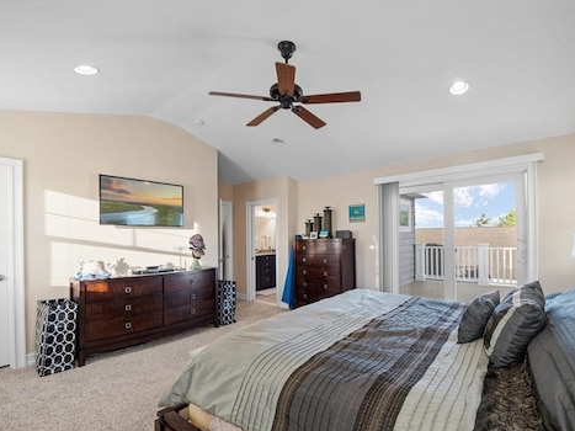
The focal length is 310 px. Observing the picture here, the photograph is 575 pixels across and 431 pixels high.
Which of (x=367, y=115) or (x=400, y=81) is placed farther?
(x=367, y=115)

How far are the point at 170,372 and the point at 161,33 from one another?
2.93 meters

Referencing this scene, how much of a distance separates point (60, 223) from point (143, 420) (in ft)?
8.03

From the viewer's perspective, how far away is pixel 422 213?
20.0 feet

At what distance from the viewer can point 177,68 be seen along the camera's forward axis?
309 centimetres

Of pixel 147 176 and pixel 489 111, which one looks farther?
pixel 147 176

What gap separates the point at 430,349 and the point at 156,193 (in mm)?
3885

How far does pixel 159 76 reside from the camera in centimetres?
320

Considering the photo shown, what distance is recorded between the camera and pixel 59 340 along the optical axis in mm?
3076

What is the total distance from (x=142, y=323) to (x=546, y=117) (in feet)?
16.5

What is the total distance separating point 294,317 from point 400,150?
10.3ft

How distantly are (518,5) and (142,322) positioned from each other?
178 inches

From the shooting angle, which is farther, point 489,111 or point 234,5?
point 489,111

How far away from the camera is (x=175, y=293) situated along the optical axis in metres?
3.93

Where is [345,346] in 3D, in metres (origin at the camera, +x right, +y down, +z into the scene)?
(0.31, 0.69, 1.55)

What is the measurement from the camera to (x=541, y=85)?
2.78 metres

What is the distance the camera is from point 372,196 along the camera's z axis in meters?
4.87

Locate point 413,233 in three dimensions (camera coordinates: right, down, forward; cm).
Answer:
(273, 40, 639)

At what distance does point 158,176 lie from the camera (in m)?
4.38

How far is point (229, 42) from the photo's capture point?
2710 mm

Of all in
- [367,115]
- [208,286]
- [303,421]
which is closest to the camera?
[303,421]

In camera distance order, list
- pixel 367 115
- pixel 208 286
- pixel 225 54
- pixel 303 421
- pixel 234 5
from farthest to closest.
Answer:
pixel 208 286 → pixel 367 115 → pixel 225 54 → pixel 234 5 → pixel 303 421

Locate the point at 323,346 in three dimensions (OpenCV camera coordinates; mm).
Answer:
(192, 688, 1554)
